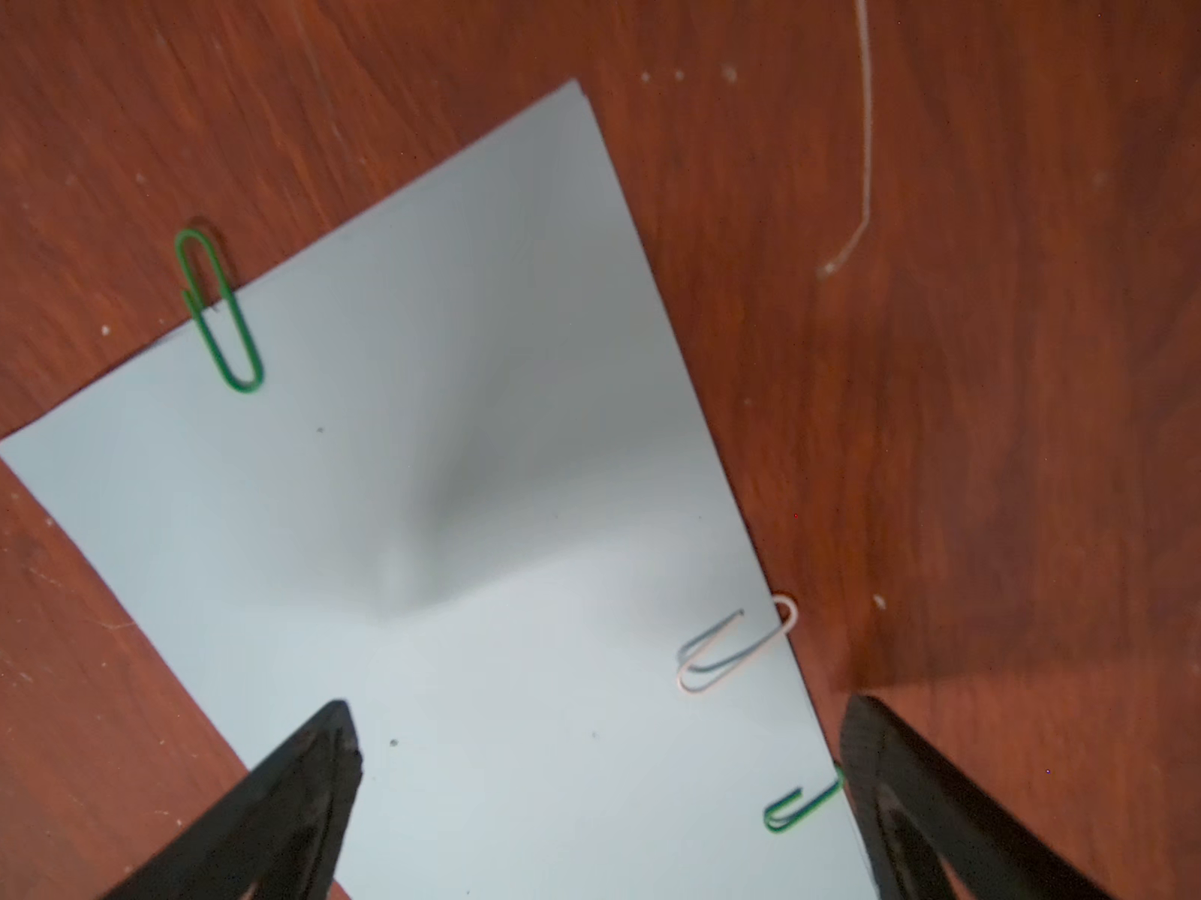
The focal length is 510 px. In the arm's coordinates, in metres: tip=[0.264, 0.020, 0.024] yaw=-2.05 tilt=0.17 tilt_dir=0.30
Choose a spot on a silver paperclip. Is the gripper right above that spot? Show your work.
Silver paperclip: pixel (735, 646)
Going straight down, the gripper lands at: (617, 665)
Gap right in the picture ≈ 0.024 m
Gap up in the picture ≈ 0.007 m
Picture right, in the arm's axes = (cos(yaw), sin(yaw)) = (cos(-2.05), sin(-2.05)) = (-0.461, -0.887)
Picture up, in the arm's axes = (-sin(yaw), cos(yaw)) = (0.887, -0.461)
Move = gap right × picture right + gap up × picture up = 0.024 × (-0.461, -0.887) + 0.007 × (0.887, -0.461) = (-0.005, -0.025) m
Goal = tip + move = (0.264, 0.020) + (-0.005, -0.025) = (0.259, -0.005) m
Length of the move = √((-0.005)² + (-0.025)²) = 0.025 m
Lined up (within 0.02 m)? 0.025 ≥ 0.02, so no
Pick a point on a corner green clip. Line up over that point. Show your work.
Corner green clip: pixel (220, 313)
Going straight down, the gripper lands at: (617, 665)
Gap right in the picture ≈ -0.076 m
Gap up in the picture ≈ 0.069 m
Picture right, in the arm's axes = (cos(yaw), sin(yaw)) = (cos(-2.05), sin(-2.05)) = (-0.461, -0.887)
Picture up, in the arm's axes = (-sin(yaw), cos(yaw)) = (0.887, -0.461)
Move = gap right × picture right + gap up × picture up = -0.076 × (-0.461, -0.887) + 0.069 × (0.887, -0.461) = (0.096, 0.036) m
Goal = tip + move = (0.264, 0.020) + (0.096, 0.036) = (0.360, 0.056) m
Length of the move = √(0.096² + 0.036²) = 0.103 m
Lined up already (within 0.02 m)? 0.103 ≥ 0.02, so no
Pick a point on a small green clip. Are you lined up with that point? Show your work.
Small green clip: pixel (802, 805)
Going straight down, the gripper lands at: (617, 665)
Gap right in the picture ≈ 0.043 m
Gap up in the picture ≈ -0.034 m
Picture right, in the arm's axes = (cos(yaw), sin(yaw)) = (cos(-2.05), sin(-2.05)) = (-0.461, -0.887)
Picture up, in the arm's axes = (-sin(yaw), cos(yaw)) = (0.887, -0.461)
Move = gap right × picture right + gap up × picture up = 0.043 × (-0.461, -0.887) + (-0.034) × (0.887, -0.461) = (-0.050, -0.022) m
Goal = tip + move = (0.264, 0.020) + (-0.050, -0.022) = (0.214, -0.002) m
Length of the move = √((-0.050)² + (-0.022)²) = 0.055 m
Lined up (within 0.02 m)? 0.055 ≥ 0.02, so no
